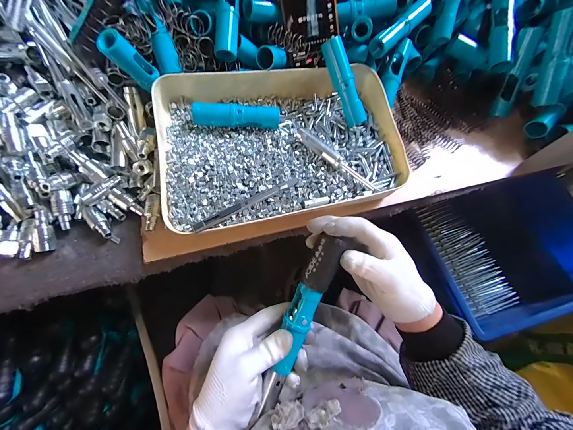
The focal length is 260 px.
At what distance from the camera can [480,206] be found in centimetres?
65.8

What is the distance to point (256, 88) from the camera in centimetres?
39.6

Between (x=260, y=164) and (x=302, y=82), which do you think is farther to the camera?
(x=302, y=82)

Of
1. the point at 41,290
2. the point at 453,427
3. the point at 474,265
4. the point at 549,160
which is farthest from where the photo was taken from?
the point at 474,265

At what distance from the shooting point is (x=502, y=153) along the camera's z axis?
1.402 ft

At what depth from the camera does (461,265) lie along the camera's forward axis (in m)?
0.589

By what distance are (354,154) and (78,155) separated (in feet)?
1.250

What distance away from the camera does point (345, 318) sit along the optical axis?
0.483 meters

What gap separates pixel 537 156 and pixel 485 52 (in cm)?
18.3

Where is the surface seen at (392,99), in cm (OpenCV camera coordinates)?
(17.8, -19.4, 43.0)

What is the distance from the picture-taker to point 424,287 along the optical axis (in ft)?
0.928

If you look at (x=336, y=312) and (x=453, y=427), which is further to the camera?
(x=336, y=312)

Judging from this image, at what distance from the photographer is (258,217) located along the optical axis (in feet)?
1.055

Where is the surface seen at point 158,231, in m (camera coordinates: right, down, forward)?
(-0.171, 0.022, 0.343)

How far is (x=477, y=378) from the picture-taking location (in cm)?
28.5

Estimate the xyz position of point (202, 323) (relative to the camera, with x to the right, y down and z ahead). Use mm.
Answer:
(-153, 198, 468)

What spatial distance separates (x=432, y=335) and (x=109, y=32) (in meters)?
0.520

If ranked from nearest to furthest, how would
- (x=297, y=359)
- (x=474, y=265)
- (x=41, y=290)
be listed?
(x=297, y=359) < (x=41, y=290) < (x=474, y=265)

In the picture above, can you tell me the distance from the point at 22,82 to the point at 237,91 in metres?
0.304

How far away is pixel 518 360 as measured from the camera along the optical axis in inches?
22.84

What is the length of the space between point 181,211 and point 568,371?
723 mm

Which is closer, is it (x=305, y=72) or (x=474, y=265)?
(x=305, y=72)

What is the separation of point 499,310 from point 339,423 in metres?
0.525
